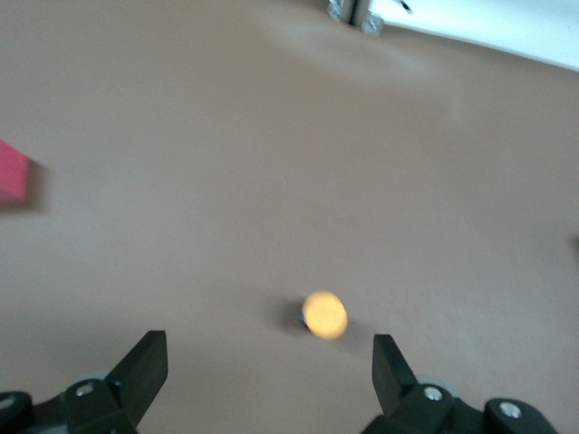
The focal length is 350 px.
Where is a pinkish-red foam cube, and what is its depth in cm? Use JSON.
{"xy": [13, 162], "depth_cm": 41.0}
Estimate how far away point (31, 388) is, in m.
0.36
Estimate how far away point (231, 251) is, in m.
0.41
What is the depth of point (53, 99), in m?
0.46
